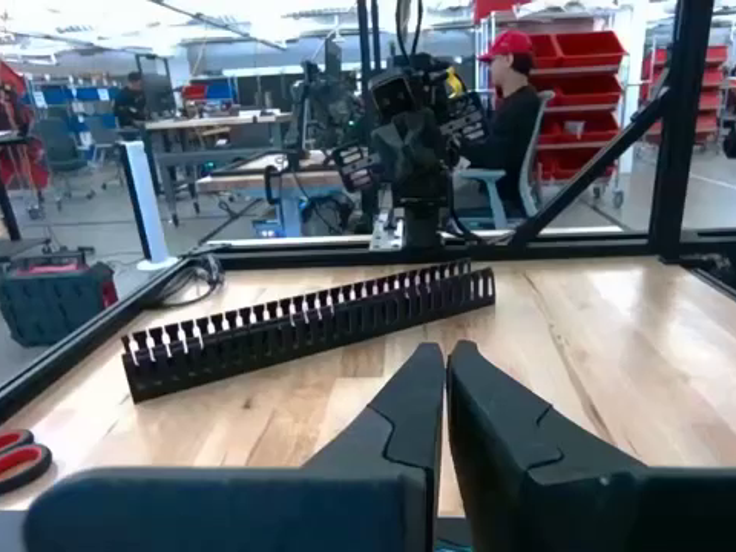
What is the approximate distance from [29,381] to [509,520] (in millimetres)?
501

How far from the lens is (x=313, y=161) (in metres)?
2.112

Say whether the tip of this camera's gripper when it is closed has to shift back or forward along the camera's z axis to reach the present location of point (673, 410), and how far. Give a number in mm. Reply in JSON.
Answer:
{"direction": "forward", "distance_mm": 244}

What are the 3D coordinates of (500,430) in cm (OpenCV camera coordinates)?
(1.8, 2.1, 6.7)

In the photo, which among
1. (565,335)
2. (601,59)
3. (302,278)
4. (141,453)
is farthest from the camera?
(601,59)

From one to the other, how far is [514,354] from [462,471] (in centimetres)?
38.0

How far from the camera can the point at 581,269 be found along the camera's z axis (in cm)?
62.8

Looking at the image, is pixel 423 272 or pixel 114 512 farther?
pixel 423 272

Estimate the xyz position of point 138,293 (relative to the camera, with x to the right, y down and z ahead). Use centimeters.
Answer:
(-27.9, 2.2, 62.4)

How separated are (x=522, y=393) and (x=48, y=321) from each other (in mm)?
2956

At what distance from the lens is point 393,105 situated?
0.551 metres

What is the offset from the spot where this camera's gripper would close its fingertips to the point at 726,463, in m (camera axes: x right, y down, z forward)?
(0.212, 0.100, 0.192)

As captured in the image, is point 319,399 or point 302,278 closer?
point 319,399

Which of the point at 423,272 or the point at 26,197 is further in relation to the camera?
the point at 26,197

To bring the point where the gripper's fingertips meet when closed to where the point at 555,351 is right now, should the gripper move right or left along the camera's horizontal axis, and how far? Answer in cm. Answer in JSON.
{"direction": "right", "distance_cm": 15.5}

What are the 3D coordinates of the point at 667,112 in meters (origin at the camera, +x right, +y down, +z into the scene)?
(0.405, -0.221, 0.643)

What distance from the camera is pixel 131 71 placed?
3.953m

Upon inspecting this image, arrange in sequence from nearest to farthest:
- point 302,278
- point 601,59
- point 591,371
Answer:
point 591,371
point 302,278
point 601,59

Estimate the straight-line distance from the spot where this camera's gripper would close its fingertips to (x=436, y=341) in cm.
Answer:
38.3

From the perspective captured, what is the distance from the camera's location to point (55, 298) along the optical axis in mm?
2509

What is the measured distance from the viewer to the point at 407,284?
54.6cm

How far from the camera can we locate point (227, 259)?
0.740m

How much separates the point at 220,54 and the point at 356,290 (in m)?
3.892

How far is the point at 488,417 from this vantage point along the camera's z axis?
72 millimetres

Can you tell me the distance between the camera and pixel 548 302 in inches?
21.36

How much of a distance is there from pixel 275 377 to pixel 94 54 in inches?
172.65

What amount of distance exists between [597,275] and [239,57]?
3844mm
